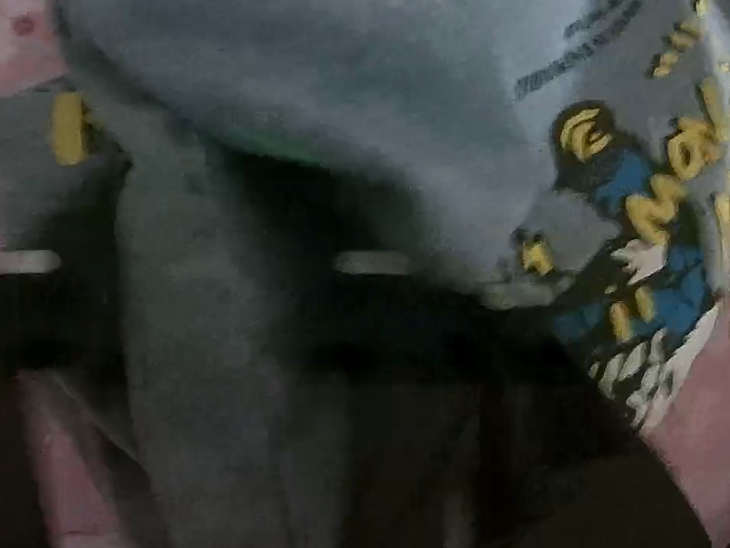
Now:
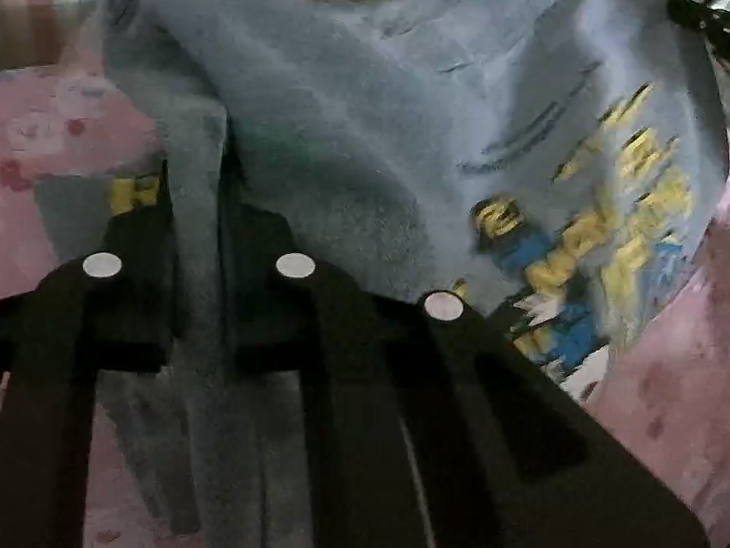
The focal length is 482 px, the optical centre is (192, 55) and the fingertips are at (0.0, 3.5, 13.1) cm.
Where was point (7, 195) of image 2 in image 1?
out of view
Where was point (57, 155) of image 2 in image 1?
[0, 65]
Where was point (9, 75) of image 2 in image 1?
out of view
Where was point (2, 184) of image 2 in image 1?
out of view
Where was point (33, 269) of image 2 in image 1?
out of view
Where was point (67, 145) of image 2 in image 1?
[13, 50]
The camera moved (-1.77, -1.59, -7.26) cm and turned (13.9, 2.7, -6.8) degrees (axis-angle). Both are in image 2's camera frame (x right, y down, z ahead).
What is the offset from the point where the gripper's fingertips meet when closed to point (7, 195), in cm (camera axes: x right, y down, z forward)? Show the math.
In image 1: out of view, so can't triangulate
Depth by eye ≈ 23.3 cm
Right of the camera ≈ -9.8 cm
Down from the camera ≈ 7.4 cm
From the fingertips = (right, down, depth) - fingertips = (-9.8, 7.4, 23.3) - (0.0, 3.5, 13.1) = (-9.8, 3.9, 10.2) cm
Would the fingertips close on that exact spot? no
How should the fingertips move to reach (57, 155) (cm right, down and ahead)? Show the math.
In image 1: (0, 65)
Lens distortion: small
Without the rotation = (0, 65) rotated by (-13.9, -2.7, 6.8) degrees = (-40, 160)
Disparity in x = -40 - 57 = -97 px
Pixels from centre = -40 - 192 = -232 px
Depth = (focal length · move right - pixels from centre · move ahead) / disparity = (482 · (-1.77) - (-232) · (-7.26)) / (-97) = (-853.14 - 1684.32) / (-97) = -2537.46 / (-97) = 26.2 cm
Right of the camera ≈ -7.7 cm
Down from the camera ≈ 5.6 cm
From the fingertips = (right, down, depth) - fingertips = (-7.7, 5.6, 26.2) - (0.0, 3.5, 13.1) = (-7.7, 2.1, 13.1) cm
Would the fingertips close on that exact spot? no
